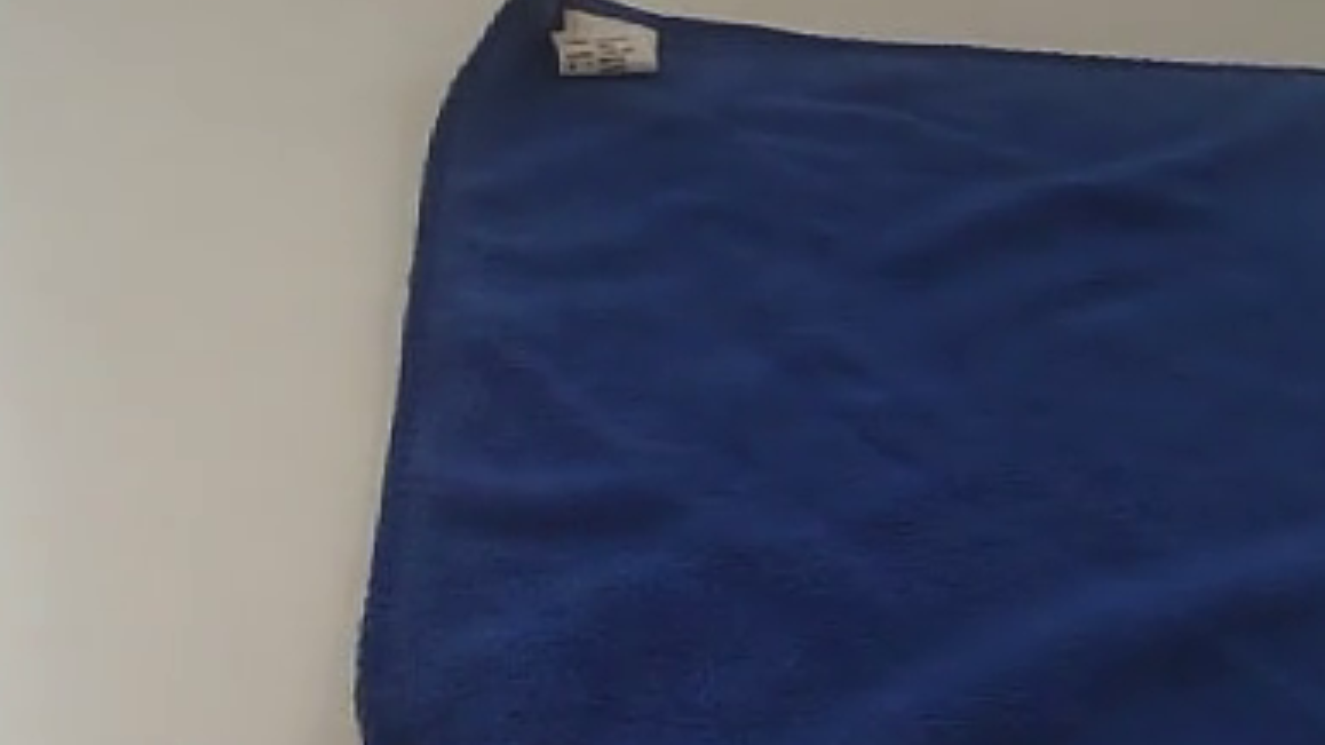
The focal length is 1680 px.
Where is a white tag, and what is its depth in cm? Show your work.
Pixel: (592, 42)
Opposite edges: (554, 42), (657, 42)
Apparent size = 657 − 554 = 103 px
Actual size ≈ 2.6 cm
Depth = focal length × actual size ÷ apparent size = 1680 × 2.6 ÷ 103 = 42.4 cm
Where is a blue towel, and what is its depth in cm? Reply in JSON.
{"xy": [1034, 482], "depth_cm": 32.1}
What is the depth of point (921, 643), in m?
0.290
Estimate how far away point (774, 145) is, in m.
0.399
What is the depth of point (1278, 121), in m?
0.416
